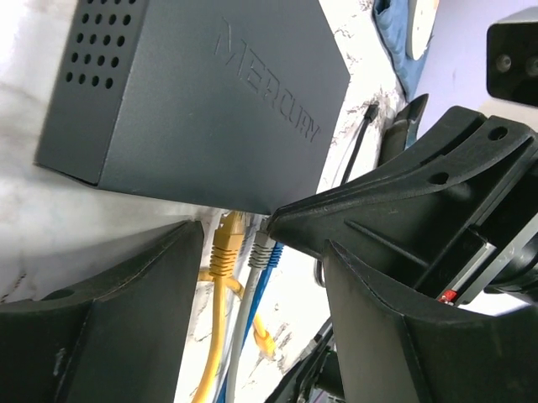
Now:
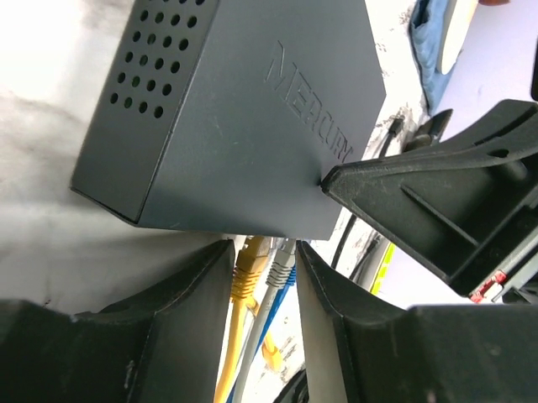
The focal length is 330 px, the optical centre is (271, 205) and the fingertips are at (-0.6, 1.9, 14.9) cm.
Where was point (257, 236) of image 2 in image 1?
[229, 213]
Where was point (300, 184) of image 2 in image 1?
[268, 157]
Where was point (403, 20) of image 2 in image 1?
[366, 7]
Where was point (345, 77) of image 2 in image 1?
[298, 55]
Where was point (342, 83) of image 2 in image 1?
[296, 61]
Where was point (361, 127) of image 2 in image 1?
[327, 107]
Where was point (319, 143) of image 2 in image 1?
[282, 121]
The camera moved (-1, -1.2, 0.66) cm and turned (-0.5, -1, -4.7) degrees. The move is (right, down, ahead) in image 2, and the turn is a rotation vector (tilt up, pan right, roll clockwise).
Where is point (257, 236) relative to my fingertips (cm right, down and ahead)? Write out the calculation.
Match in image 1: (229, 213)
Lens distortion: small
Without the rotation = (229, 213) rotated by (0.5, 1, 4.7) degrees = (234, 207)
Disparity in y = 207 - 236 = -29 px
Pixels from centre = 207 - 205 = 2 px
Depth = (focal length · move down - pixels from centre · move ahead) / disparity = (330 · (-1.2) - 2 · 0.66) / (-29) = (-396 - 1.32) / (-29) = -397.32 / (-29) = 13.7 cm
Right of the camera = (x - centre x) · depth / focal length = (257 - 271) · 13.7 / 330 = -0.6 cm
Down from the camera = (y - centre y) · depth / focal length = (236 - 205) · 13.7 / 330 = 1.3 cm
Offset = (right, down, depth) - fingertips = (-0.6, 1.3, 13.7) - (-0.6, 1.9, 14.9) = (0.0, -0.6, -1.2) cm
Would the fingertips close on that exact spot? maybe
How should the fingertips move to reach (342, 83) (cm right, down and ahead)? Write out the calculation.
Match in image 1: (296, 61)
Lens distortion: small
Without the rotation = (296, 61) rotated by (0.5, 1, 4.7) degrees = (314, 60)
Disparity in x = 314 - 342 = -28 px
Pixels from centre = 314 - 271 = 43 px
Depth = (focal length · move right - pixels from centre · move ahead) / disparity = (330 · (-1) - 43 · 0.66) / (-28) = (-330 - 28.38) / (-28) = -358.38 / (-28) = 12.8 cm
Right of the camera = (x - centre x) · depth / focal length = (342 - 271) · 12.8 / 330 = 2.8 cm
Down from the camera = (y - centre y) · depth / focal length = (83 - 205) · 12.8 / 330 = -4.7 cm
Offset = (right, down, depth) - fingertips = (2.8, -4.7, 12.8) - (-0.6, 1.9, 14.9) = (3.4, -6.6, -2.1) cm
Would the fingertips close on that exact spot? no
